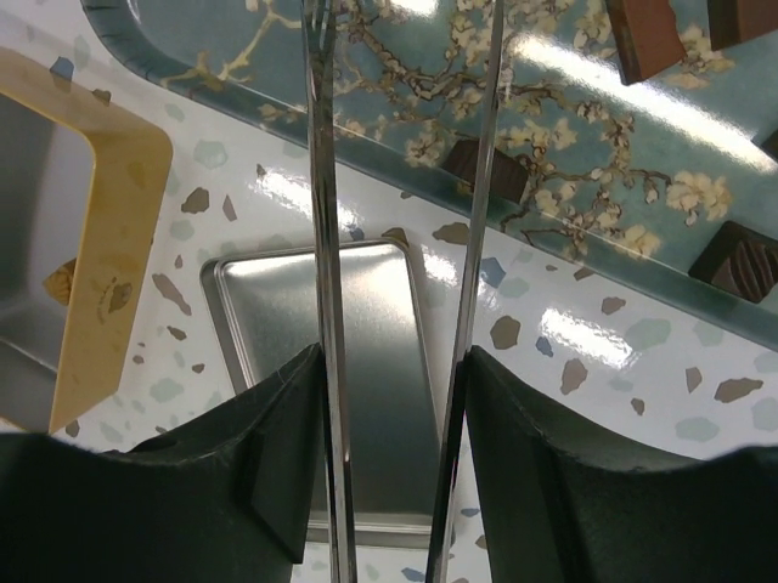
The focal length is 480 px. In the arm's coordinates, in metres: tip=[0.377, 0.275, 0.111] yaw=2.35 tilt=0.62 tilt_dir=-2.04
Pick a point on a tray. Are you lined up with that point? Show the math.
Tray: pixel (641, 167)
Going straight down, the gripper lands at: (439, 279)
Error right in the picture: about 0.084 m
Error up in the picture: about 0.056 m
Picture right, in the arm's axes = (cos(yaw), sin(yaw)) = (cos(2.35), sin(2.35)) = (-0.703, 0.711)
Picture up, in the arm's axes = (-sin(yaw), cos(yaw)) = (-0.711, -0.703)
Move = error right * picture right + error up * picture up = 0.084 * (-0.703, 0.711) + 0.056 * (-0.711, -0.703) = (-0.099, 0.020) m
New position = tip + move = (0.377, 0.275) + (-0.099, 0.020) = (0.278, 0.295) m
Distance to move = sqrt((-0.099)^2 + 0.020^2) = 0.101 m
Lined up (within 0.02 m)? 0.101 >= 0.02, so no
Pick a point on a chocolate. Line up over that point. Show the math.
Chocolate: pixel (738, 261)
Going straight down, the gripper lands at: (439, 279)
Error right in the picture: about 0.121 m
Error up in the picture: about 0.021 m
Picture right, in the arm's axes = (cos(yaw), sin(yaw)) = (cos(2.35), sin(2.35)) = (-0.703, 0.711)
Picture up, in the arm's axes = (-sin(yaw), cos(yaw)) = (-0.711, -0.703)
Move = error right * picture right + error up * picture up = 0.121 * (-0.703, 0.711) + 0.021 * (-0.711, -0.703) = (-0.100, 0.071) m
New position = tip + move = (0.377, 0.275) + (-0.100, 0.071) = (0.277, 0.346) m
Distance to move = sqrt((-0.100)^2 + 0.071^2) = 0.123 m
Already lined up (within 0.02 m)? 0.123 >= 0.02, so no
